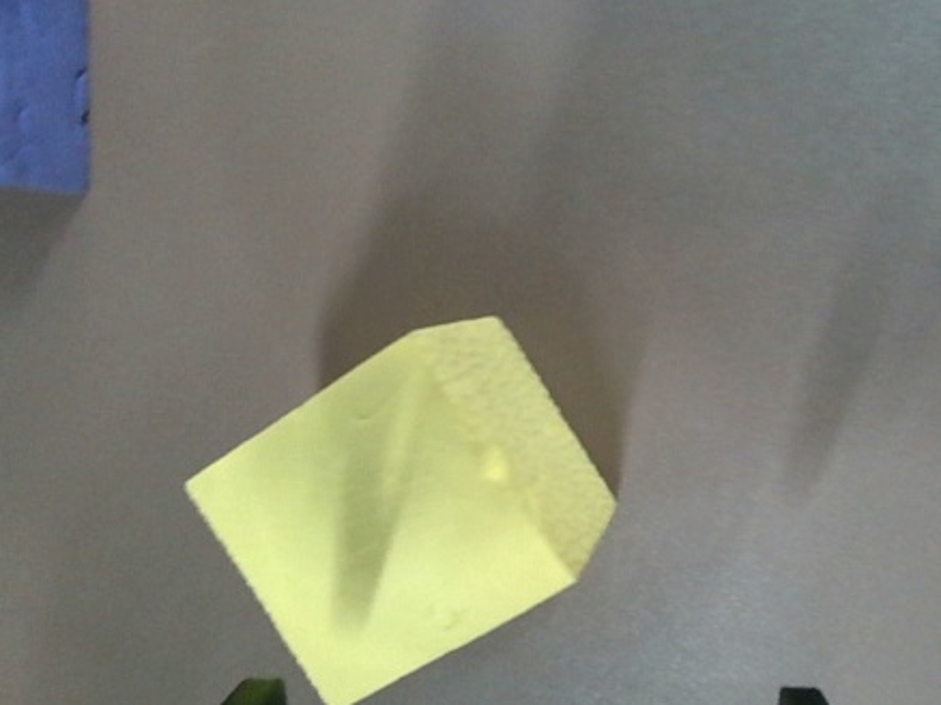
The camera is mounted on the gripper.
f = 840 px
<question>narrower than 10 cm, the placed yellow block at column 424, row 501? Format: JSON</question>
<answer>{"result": true}</answer>
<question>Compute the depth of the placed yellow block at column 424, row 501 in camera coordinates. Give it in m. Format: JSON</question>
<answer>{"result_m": 0.167}</answer>
